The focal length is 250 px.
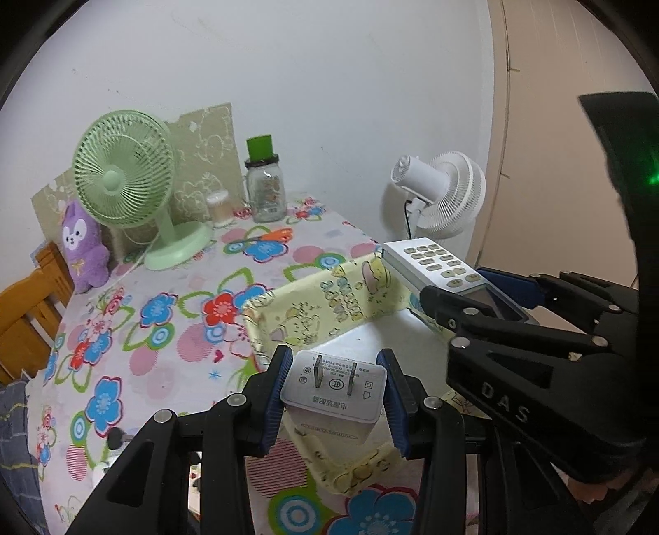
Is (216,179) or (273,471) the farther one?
(216,179)

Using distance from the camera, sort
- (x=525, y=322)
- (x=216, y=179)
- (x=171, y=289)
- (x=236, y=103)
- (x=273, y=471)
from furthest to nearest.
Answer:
(x=216, y=179), (x=236, y=103), (x=171, y=289), (x=273, y=471), (x=525, y=322)

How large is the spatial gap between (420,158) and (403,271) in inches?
31.80

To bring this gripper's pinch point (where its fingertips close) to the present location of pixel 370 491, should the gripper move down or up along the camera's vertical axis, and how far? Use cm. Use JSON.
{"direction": "down", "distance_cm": 13.6}

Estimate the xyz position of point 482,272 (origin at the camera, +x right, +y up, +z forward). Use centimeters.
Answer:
(10.3, 1.1, 15.2)

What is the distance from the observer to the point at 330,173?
26.51 inches

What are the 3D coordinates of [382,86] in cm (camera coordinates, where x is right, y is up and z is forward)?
(14.7, 59.7, 56.5)

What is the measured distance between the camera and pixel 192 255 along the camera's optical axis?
447 mm

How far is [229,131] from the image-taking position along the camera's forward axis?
1.576 ft

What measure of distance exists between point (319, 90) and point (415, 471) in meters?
0.76

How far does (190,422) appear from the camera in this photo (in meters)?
0.07

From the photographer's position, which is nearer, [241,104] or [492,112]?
[241,104]

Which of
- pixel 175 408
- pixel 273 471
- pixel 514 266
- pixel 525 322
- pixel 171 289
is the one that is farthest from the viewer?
pixel 514 266

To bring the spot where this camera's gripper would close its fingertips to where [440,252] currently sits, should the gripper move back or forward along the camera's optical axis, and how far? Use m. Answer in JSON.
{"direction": "forward", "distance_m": 0.042}

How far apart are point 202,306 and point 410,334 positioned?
0.29 metres

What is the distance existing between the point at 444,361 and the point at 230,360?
236 millimetres

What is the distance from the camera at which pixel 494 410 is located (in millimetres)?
61

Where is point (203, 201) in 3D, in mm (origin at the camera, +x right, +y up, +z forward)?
(-321, 216, 547)

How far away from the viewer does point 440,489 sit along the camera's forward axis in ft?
0.14

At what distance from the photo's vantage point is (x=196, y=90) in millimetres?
375

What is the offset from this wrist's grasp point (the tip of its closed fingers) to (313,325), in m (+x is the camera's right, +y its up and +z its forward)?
(-0.018, -0.001, 0.109)

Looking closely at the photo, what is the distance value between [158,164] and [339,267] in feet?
1.08

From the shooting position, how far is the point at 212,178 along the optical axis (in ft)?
1.73

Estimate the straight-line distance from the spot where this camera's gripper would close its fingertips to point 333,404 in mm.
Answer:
43

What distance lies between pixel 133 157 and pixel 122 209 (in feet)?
0.30

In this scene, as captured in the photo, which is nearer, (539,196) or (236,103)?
(236,103)

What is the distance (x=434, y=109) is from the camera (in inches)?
26.73
